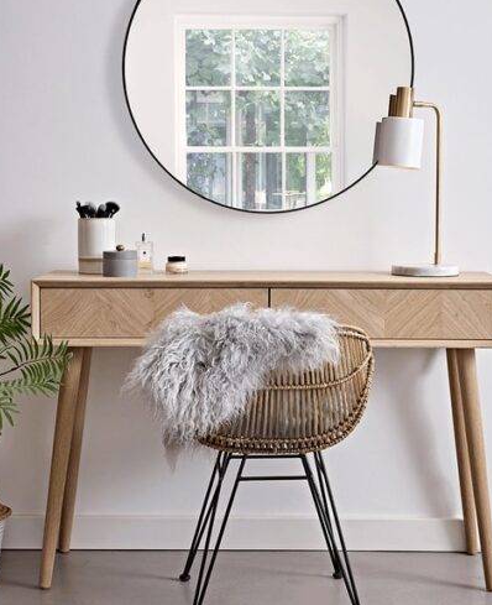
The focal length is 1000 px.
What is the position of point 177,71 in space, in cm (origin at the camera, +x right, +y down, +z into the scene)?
(-21, -70, 303)

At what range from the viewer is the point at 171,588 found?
9.04 ft

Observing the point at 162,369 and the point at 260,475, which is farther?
the point at 260,475

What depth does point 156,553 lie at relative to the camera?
3060 millimetres

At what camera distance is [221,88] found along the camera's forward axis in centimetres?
304

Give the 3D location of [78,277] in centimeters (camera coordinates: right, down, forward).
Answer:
(-46, -7, 276)

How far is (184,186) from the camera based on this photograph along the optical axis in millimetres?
3047

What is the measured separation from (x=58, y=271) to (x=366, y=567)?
1.26m

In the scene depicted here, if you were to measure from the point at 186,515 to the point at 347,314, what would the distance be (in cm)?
89

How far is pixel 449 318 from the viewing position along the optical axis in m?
2.69

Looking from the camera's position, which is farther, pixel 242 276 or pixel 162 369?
pixel 242 276

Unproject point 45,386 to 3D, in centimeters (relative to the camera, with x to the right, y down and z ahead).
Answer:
(-53, 22, 266)

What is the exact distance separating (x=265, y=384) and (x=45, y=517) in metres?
0.98

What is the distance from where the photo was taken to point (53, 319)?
271cm

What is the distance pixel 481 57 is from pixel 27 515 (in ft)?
6.47

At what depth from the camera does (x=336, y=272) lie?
3011 millimetres

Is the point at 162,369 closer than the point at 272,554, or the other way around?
the point at 162,369

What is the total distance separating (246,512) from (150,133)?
3.95ft

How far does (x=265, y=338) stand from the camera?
228 cm

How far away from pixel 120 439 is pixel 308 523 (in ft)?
2.09

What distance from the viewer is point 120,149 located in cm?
306
